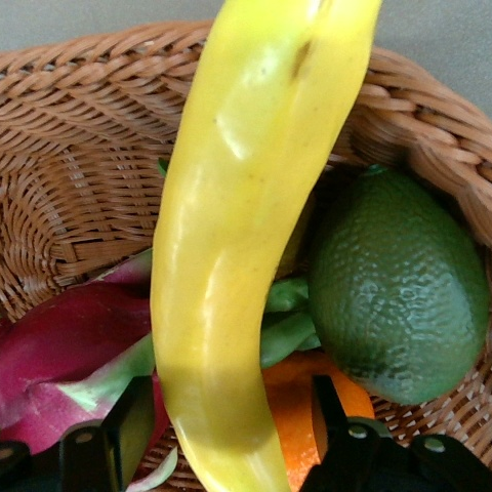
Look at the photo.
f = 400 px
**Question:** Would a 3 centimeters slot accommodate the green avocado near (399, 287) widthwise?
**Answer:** no

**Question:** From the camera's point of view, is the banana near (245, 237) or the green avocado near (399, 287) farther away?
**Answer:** the green avocado

